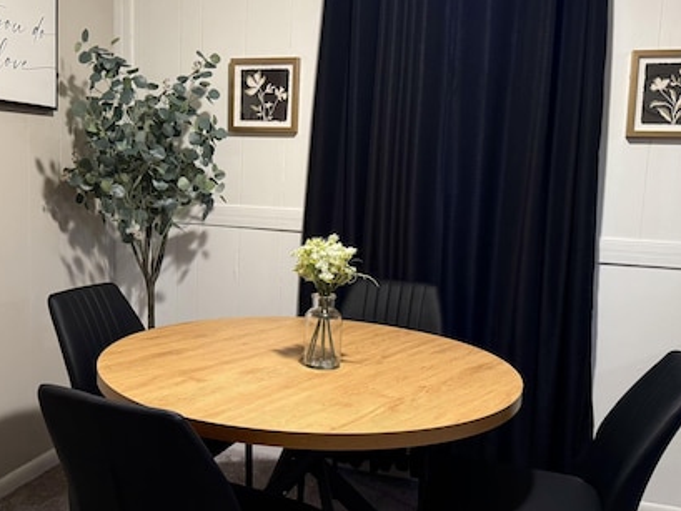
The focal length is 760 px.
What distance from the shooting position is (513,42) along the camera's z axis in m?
2.86

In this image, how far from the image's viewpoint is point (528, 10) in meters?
2.84

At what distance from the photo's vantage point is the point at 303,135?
10.6 ft

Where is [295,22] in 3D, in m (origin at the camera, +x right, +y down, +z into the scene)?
(-0.19, -0.98, 3.17)

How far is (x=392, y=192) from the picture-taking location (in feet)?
9.90

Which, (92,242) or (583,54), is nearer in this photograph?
(583,54)

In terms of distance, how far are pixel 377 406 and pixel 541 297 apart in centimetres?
136

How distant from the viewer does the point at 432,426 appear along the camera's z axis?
5.29ft

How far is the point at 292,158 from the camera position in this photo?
324 cm

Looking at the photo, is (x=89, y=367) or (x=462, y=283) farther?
(x=462, y=283)

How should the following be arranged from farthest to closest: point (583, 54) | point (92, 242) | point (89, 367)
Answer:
point (92, 242) → point (583, 54) → point (89, 367)

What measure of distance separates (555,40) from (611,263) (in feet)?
2.79

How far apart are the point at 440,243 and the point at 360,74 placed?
2.44 feet

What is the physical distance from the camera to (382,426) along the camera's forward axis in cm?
160

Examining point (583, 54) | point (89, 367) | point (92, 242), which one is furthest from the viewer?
point (92, 242)

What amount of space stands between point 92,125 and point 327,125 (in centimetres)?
94

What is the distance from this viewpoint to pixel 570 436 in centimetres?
293

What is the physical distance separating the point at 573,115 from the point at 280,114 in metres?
1.17

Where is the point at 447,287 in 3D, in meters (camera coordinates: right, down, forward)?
(0.41, 0.12, 3.01)

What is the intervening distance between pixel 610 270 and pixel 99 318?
1.88m

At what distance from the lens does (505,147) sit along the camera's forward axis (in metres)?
2.90

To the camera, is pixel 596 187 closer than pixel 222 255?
Yes

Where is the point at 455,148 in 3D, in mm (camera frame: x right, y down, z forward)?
(436, -409, 2957)
